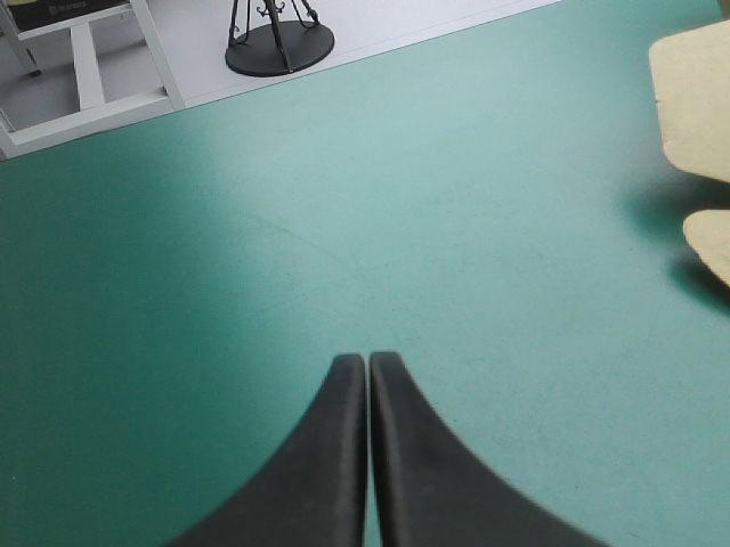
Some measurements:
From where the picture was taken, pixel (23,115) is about 267.7cm away.
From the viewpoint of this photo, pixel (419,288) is 39.2cm away.
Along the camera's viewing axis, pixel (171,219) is 48.3cm out.
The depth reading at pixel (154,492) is 30.9cm.
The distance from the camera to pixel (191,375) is 36.3cm.
